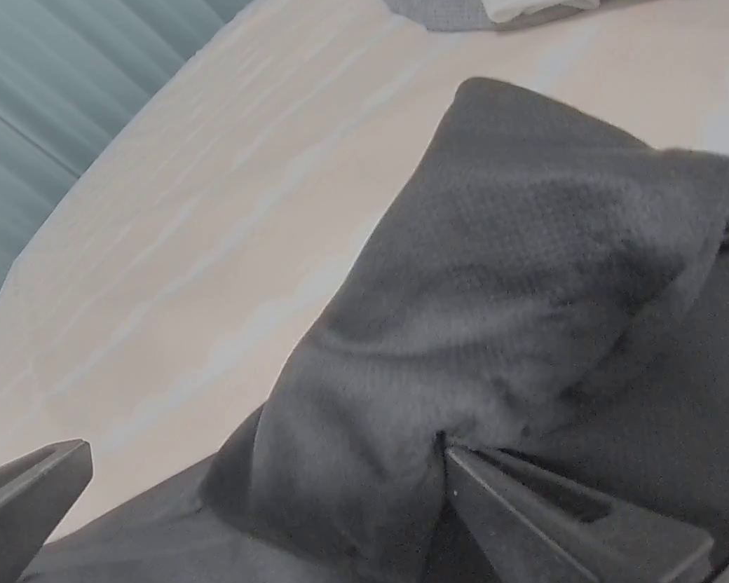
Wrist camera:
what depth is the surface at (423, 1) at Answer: 196 mm.
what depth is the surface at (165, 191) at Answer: 299 mm.
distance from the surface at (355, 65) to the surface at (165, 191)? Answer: 207 mm.
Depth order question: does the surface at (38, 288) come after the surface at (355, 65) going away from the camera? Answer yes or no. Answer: Yes.
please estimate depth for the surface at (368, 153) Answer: 176 mm.
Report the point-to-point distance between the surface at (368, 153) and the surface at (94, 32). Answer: 1291 mm.
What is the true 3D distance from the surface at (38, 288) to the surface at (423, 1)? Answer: 610 mm.
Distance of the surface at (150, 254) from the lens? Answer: 243 mm.
